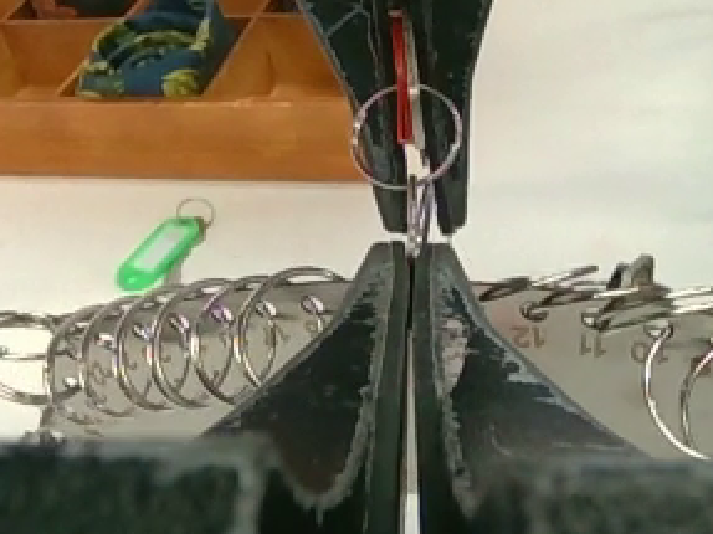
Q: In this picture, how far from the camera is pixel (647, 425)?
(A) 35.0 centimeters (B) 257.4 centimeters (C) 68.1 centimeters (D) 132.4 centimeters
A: (A) 35.0 centimeters
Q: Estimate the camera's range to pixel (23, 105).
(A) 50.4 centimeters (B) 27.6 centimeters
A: (A) 50.4 centimeters
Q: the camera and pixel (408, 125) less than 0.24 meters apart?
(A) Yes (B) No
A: (A) Yes
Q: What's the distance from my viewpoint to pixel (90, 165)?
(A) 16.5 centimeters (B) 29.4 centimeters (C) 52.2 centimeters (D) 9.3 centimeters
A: (C) 52.2 centimeters
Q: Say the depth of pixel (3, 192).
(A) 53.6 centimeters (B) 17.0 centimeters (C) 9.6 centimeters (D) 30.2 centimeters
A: (A) 53.6 centimeters
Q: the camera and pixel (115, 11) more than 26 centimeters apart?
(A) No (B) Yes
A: (B) Yes
